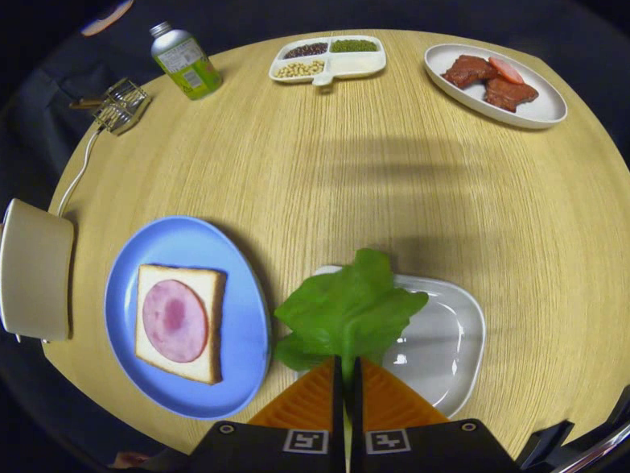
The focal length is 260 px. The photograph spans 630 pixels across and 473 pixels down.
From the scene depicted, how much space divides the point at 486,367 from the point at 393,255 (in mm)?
138

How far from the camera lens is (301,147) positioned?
0.26 metres

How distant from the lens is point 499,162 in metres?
0.21

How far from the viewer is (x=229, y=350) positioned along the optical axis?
7.96 inches

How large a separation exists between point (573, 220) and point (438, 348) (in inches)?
8.17

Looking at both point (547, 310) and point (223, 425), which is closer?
point (223, 425)

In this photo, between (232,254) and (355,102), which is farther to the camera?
(355,102)

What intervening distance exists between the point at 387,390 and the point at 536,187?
25.2cm

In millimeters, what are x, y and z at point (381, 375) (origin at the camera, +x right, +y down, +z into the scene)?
(31, 77, 109)

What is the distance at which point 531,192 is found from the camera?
191 millimetres

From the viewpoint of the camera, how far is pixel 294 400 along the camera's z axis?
0.09 m

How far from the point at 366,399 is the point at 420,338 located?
4.09 inches

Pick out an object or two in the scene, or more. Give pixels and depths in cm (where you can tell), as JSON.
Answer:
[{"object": "wooden table", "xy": [390, 180], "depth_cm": 22.7}, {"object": "blue plate", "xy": [189, 244], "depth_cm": 23.7}, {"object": "white tray", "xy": [446, 350], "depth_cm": 16.6}, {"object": "green bottle", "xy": [187, 61]}, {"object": "leafy greens", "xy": [346, 309], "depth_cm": 14.5}, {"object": "cream toaster", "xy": [34, 268]}]

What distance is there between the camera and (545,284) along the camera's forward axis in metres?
0.17

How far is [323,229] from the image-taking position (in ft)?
0.74

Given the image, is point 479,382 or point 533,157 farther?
point 533,157

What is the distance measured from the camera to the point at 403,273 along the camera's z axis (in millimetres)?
199

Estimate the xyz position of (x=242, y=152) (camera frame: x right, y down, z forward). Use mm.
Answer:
(-83, -107, 275)
